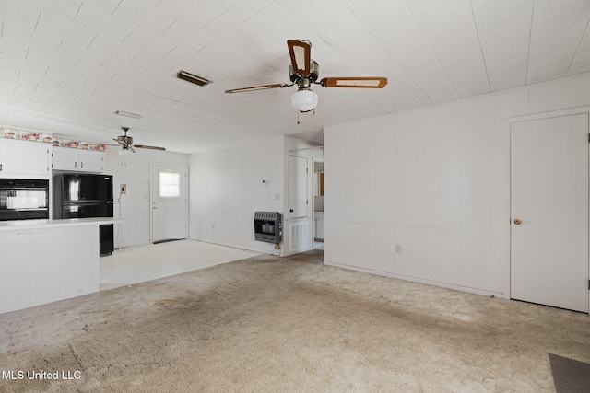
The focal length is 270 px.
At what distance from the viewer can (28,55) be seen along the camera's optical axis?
2432mm

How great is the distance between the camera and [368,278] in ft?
13.8

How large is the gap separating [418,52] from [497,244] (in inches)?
100

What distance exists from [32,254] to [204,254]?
3.08 m

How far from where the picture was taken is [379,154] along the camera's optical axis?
4.36m

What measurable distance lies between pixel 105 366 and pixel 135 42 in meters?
2.56

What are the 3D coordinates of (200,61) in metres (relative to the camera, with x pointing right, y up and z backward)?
(-0.89, 1.27, -2.55)

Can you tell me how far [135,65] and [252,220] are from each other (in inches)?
166

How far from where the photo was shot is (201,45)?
2.29 meters

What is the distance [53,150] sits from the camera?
545 centimetres

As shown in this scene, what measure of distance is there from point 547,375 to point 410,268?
2136 mm

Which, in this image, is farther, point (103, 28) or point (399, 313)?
point (399, 313)

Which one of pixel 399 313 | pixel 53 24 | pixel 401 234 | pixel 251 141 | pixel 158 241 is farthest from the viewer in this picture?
pixel 158 241

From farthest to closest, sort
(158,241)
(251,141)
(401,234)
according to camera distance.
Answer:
1. (158,241)
2. (251,141)
3. (401,234)

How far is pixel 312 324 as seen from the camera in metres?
2.69

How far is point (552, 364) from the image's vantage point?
2047 mm

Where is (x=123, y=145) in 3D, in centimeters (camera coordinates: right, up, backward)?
(-308, 91, -489)

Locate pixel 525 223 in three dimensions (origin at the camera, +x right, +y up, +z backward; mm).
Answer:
(2741, -319, -3234)

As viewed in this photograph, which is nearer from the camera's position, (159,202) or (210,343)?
(210,343)

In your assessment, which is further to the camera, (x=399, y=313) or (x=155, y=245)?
(x=155, y=245)

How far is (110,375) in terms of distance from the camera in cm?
191

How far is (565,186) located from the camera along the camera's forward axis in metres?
3.01

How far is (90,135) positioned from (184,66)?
4.21m
